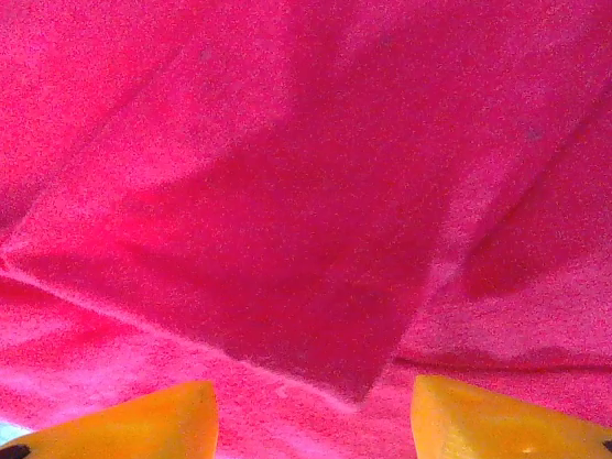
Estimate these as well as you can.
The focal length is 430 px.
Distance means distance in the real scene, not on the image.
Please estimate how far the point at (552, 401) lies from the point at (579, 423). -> Roughly 3.7 centimeters in a straight line.
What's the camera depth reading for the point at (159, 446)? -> Depth: 6.5 centimeters.
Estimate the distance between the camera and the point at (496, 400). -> Roughly 7.6 centimeters from the viewpoint.
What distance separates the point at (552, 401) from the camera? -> 10.1 centimeters.
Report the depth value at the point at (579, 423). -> Roughly 6.8 centimeters.
